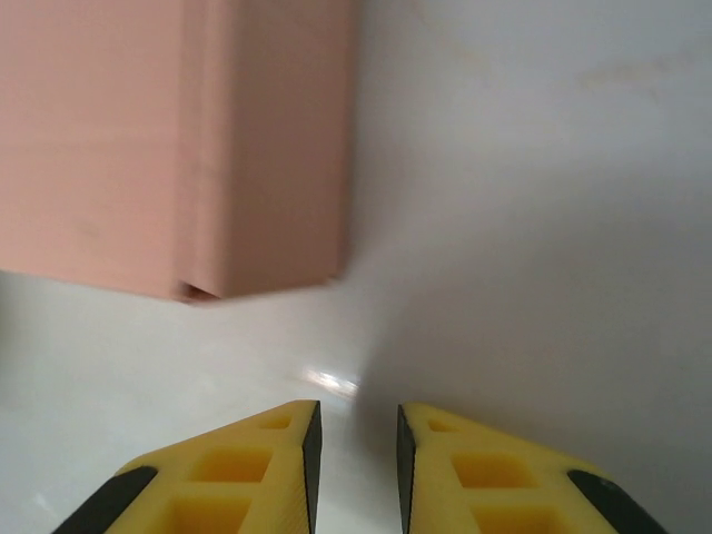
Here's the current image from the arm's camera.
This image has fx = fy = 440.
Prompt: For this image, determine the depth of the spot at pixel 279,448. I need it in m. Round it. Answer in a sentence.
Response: In this image, the depth of the spot at pixel 279,448 is roughly 0.07 meters.

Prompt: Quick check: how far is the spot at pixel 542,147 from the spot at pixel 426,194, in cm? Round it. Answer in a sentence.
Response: Going straight from the spot at pixel 542,147 to the spot at pixel 426,194 covers 2 centimeters.

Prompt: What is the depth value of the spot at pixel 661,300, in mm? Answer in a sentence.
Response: The depth of the spot at pixel 661,300 is 74 millimeters.

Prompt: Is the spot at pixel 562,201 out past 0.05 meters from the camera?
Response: Yep

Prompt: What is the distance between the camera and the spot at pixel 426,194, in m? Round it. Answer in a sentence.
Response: Measured from the camera, the spot at pixel 426,194 is 0.09 meters away.

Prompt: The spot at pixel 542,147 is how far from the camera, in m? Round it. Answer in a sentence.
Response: The spot at pixel 542,147 sits 0.08 meters from the camera.

